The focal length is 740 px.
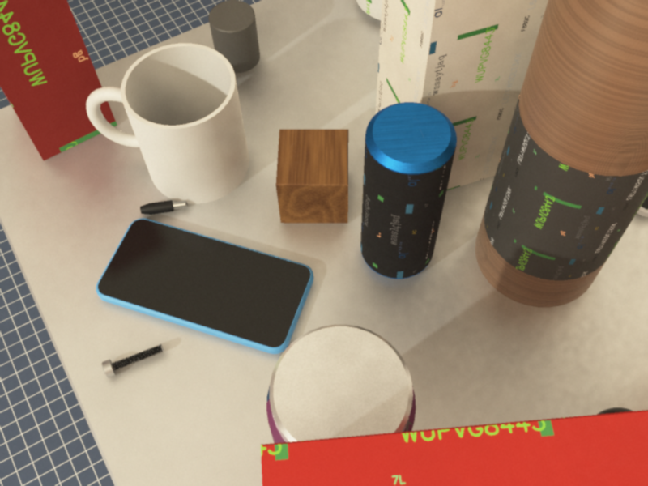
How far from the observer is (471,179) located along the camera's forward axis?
0.563m

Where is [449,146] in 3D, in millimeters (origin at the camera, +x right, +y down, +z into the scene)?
(71, -55, 419)

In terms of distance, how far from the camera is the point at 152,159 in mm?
529

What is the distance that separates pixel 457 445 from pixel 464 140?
0.290 metres

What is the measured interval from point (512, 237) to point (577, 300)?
8.9 cm

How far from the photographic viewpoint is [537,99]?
37.5 centimetres

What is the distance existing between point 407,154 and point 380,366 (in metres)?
0.133

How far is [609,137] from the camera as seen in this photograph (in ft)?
1.166

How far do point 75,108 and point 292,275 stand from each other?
216 mm

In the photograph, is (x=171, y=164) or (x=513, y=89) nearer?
(x=513, y=89)

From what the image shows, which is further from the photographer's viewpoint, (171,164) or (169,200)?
(169,200)

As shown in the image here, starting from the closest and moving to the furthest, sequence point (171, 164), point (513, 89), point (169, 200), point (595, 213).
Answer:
1. point (595, 213)
2. point (513, 89)
3. point (171, 164)
4. point (169, 200)

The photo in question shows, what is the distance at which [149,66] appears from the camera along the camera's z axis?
20.83 inches

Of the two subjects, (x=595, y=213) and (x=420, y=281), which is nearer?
(x=595, y=213)

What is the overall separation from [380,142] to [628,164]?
0.435 ft

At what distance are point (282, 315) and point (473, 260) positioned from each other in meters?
0.145

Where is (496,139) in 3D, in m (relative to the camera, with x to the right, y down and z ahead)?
(0.124, -0.074, 0.529)

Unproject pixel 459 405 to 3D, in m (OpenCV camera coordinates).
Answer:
(0.088, 0.106, 0.478)

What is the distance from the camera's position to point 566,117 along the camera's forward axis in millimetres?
360

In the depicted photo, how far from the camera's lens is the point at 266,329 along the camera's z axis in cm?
50.0

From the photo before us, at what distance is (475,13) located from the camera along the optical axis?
412 mm

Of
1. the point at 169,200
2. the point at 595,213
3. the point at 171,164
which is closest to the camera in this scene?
the point at 595,213

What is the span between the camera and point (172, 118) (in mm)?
583
